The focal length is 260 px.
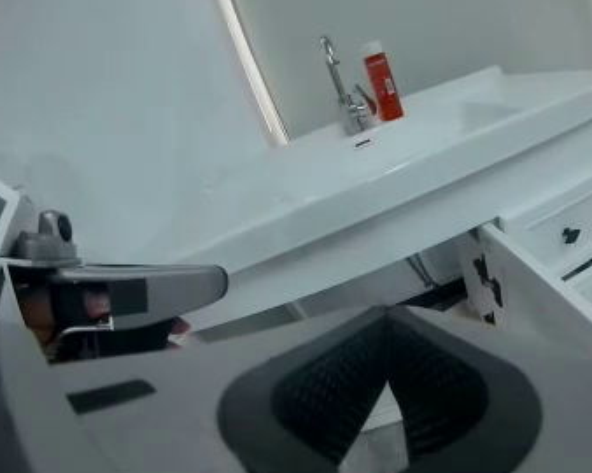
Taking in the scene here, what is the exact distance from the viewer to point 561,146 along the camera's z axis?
0.239 metres

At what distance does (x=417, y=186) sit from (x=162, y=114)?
2.685ft

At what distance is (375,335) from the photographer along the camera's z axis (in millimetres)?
101

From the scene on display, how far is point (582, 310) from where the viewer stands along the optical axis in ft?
0.519

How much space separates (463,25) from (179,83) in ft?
3.168

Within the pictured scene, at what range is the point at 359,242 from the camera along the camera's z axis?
0.359 m

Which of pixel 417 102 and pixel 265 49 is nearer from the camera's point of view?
pixel 417 102

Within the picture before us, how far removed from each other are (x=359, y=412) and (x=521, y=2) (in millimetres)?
1257

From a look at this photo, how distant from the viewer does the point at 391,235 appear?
34.8cm

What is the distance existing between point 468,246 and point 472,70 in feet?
2.217

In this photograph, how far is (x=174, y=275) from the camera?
15.5cm

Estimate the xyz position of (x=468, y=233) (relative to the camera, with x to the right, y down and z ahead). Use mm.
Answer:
(340, 9, 463)

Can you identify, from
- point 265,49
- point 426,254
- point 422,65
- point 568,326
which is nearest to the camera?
point 568,326

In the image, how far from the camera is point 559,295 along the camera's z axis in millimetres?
187

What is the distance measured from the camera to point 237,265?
37.2cm

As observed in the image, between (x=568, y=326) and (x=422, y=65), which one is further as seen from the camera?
(x=422, y=65)

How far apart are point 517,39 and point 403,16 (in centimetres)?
47.9

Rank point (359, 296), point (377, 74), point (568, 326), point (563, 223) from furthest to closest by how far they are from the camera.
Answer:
point (359, 296) > point (377, 74) > point (563, 223) > point (568, 326)

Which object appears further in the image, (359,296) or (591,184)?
(359,296)

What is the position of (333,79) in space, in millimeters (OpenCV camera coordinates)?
(75, -394, 599)

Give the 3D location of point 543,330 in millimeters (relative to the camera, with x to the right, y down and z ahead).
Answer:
(299, 145, 247)

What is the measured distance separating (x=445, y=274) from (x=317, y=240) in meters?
0.782

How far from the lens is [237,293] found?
0.428 meters
